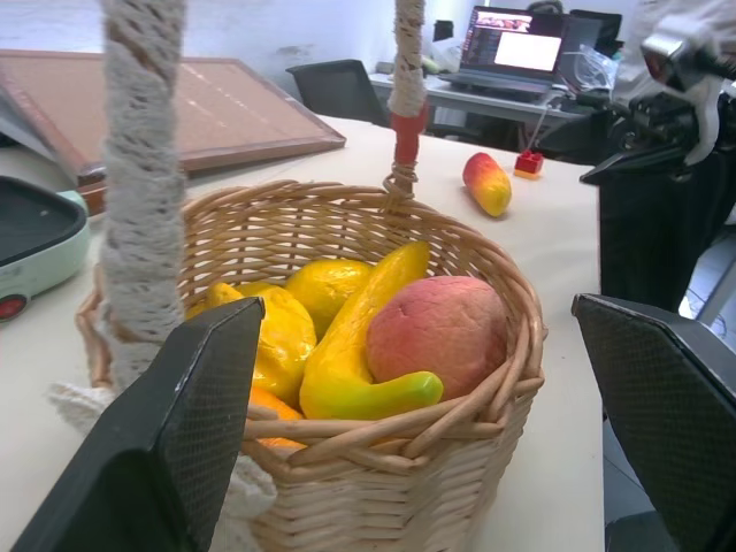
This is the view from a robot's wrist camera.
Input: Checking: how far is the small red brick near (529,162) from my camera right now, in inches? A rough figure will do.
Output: 28 in.
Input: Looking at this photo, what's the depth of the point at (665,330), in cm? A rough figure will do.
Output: 7 cm.
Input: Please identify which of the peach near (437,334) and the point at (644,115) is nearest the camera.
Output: The peach near (437,334).
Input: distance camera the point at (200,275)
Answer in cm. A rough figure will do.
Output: 26 cm.
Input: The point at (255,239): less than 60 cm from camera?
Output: Yes.
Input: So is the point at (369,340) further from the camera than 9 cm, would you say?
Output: Yes.
